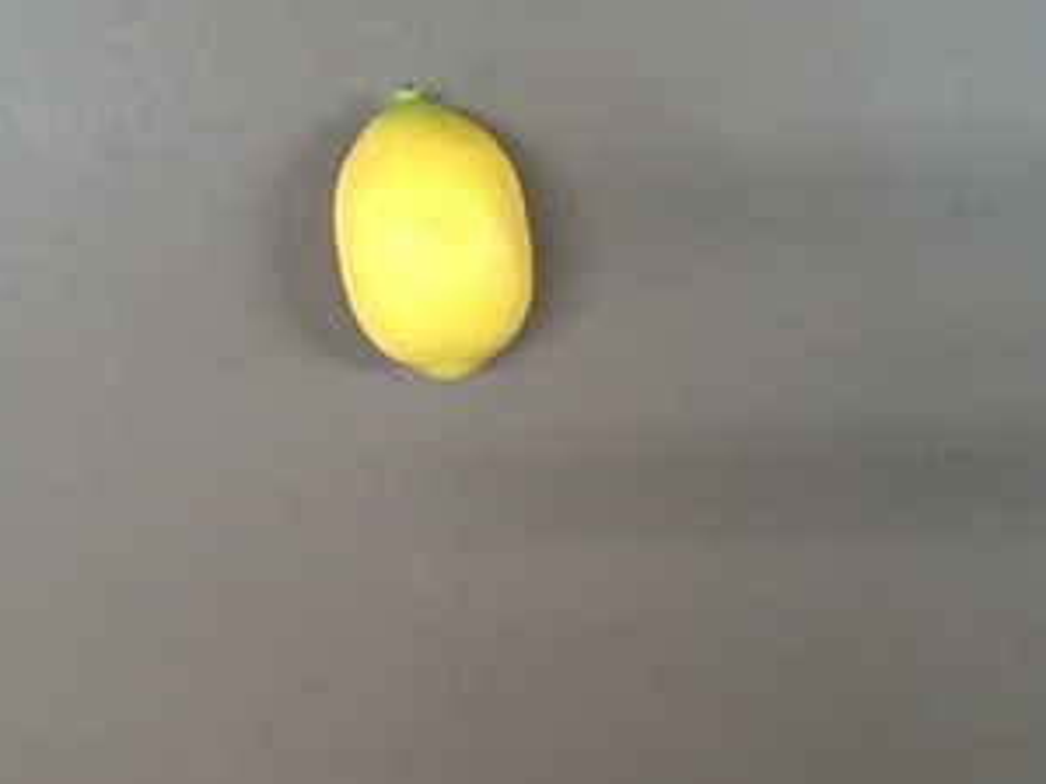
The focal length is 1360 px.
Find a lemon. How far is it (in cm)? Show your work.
Pixel: (432, 215)
Edges: (433, 103), (433, 376)
Apparent span = 376 - 103 = 273 px
Physical span ~ 8.6 cm
Distance from the camera = focal length * physical span / apparent span = 1360 * 8.6 / 273 = 42.8 cm
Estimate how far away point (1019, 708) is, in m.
0.52
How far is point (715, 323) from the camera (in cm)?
48.0
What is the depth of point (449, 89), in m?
0.46
